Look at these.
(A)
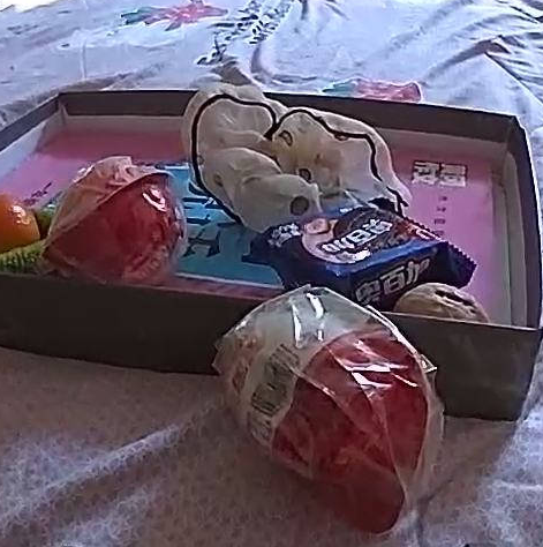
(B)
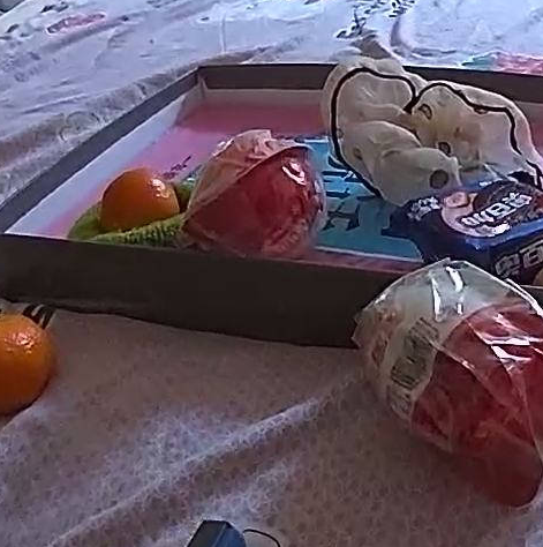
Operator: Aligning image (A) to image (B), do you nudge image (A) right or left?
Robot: Right
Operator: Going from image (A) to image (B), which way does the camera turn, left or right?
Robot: Left
